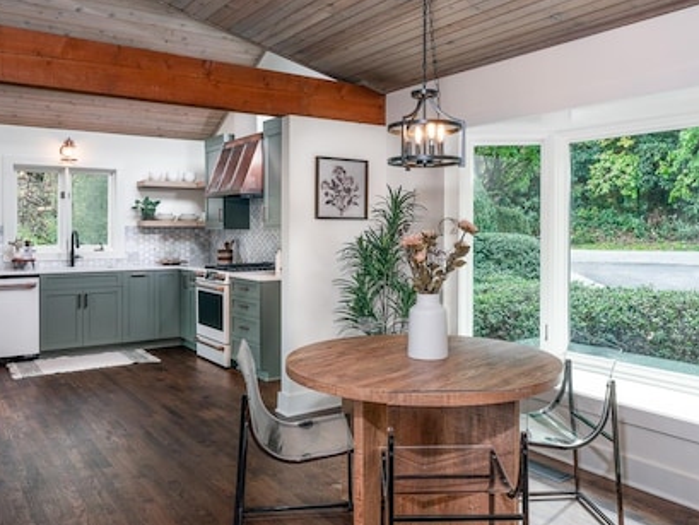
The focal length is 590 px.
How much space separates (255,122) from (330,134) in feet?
7.23

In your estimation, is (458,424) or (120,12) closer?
(458,424)

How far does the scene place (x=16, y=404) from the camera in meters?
4.58

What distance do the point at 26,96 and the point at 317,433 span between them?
5.21 m

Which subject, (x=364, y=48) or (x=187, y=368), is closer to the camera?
(x=364, y=48)

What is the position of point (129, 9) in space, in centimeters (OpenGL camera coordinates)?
(-188, 217, -506)

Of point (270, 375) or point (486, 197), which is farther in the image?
point (270, 375)

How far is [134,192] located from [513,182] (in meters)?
4.67

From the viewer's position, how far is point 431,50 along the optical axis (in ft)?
12.8

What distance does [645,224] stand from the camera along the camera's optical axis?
381cm

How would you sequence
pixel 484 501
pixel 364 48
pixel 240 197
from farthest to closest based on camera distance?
pixel 240 197 > pixel 364 48 > pixel 484 501

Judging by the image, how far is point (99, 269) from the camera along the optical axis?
642 cm

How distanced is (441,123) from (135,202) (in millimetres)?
5434

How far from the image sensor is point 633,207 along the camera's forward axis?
3.86m

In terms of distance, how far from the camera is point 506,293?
172 inches

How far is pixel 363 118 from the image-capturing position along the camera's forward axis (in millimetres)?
4661

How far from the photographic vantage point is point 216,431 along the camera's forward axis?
396 centimetres

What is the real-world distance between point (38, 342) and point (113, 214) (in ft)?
5.64

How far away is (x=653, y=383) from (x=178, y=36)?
4.85 meters

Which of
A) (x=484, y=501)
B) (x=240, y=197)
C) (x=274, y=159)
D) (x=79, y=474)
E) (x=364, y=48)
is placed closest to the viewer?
(x=484, y=501)

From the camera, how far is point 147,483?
3.15 metres

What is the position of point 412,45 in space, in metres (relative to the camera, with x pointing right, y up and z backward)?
(0.42, 1.45, -3.92)

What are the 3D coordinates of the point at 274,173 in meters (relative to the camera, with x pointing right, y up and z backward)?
(-0.64, 0.76, -5.07)
